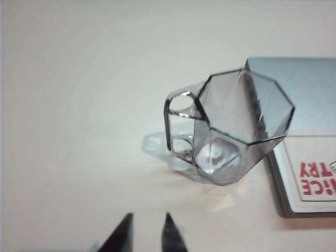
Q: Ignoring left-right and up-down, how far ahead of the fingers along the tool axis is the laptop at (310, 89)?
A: 24.7 centimeters
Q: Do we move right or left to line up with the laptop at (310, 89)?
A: right
